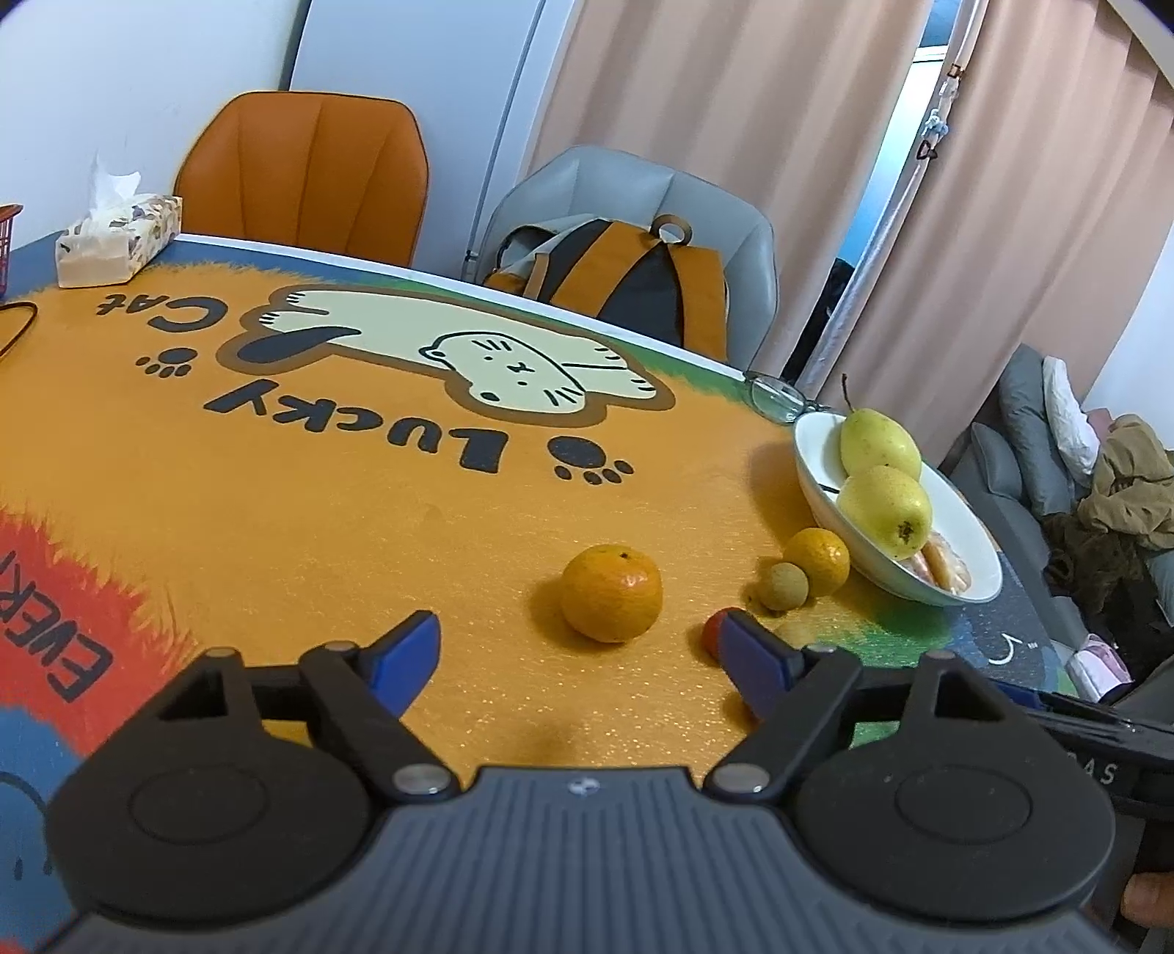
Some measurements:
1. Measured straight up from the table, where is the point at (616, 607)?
24 millimeters.
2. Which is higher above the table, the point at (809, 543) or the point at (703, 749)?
The point at (809, 543).
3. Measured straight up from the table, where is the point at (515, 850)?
124 millimeters.
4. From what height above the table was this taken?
183 millimeters.
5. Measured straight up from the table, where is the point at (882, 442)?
56 millimeters.
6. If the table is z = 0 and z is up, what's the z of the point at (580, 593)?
23 millimeters.
